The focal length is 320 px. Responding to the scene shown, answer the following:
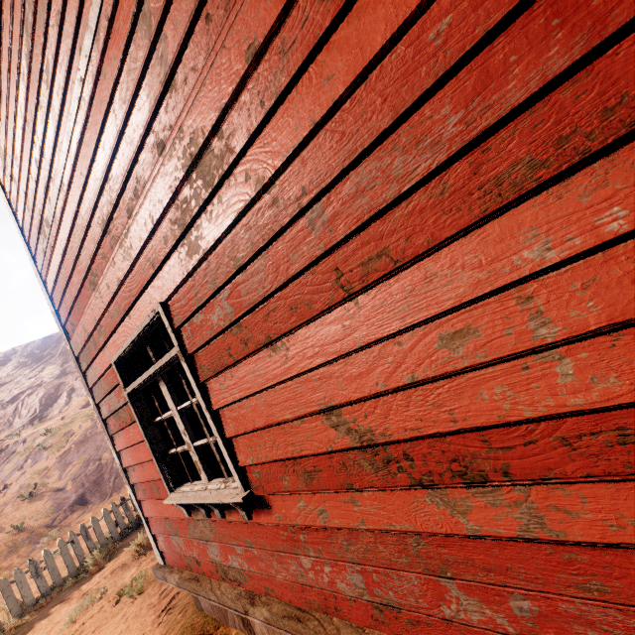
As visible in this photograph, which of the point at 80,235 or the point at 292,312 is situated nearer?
the point at 292,312

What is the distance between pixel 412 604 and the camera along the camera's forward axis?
154cm

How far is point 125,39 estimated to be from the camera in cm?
183

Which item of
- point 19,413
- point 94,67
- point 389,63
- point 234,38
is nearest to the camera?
point 389,63

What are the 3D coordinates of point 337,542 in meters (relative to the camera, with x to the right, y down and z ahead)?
(0.11, 1.26, 1.78)

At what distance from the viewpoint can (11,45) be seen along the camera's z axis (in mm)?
2906

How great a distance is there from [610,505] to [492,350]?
0.56 m

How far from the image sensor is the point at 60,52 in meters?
2.39

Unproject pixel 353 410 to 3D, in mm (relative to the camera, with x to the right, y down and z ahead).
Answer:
(169, 433, 1483)

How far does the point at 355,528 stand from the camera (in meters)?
1.64

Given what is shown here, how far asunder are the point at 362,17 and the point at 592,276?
42.6 inches

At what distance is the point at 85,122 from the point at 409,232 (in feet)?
8.82

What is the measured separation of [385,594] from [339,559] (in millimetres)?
279

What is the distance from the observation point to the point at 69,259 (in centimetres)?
331

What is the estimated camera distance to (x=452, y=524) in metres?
1.29

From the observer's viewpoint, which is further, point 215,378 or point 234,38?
point 215,378

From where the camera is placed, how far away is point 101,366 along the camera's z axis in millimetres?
3508

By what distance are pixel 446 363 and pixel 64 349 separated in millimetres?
53025

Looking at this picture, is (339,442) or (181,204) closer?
(339,442)

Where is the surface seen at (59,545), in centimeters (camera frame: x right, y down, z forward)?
(-579, 510, 712)

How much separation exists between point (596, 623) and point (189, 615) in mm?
4521

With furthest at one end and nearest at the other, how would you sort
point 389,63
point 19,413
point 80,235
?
point 19,413, point 80,235, point 389,63

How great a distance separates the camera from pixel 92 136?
7.76 ft
